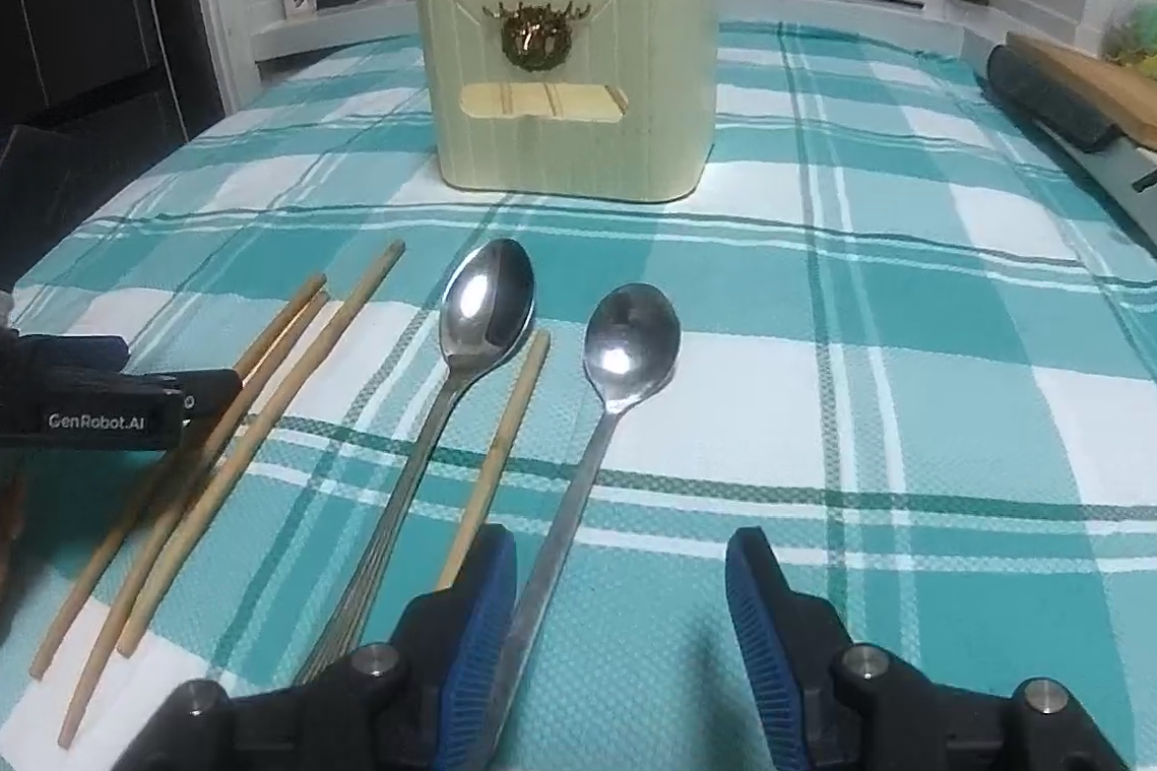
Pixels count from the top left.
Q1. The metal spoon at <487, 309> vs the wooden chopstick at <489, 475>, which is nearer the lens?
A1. The wooden chopstick

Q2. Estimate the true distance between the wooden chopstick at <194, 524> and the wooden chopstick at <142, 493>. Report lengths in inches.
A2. Around 1.6 inches

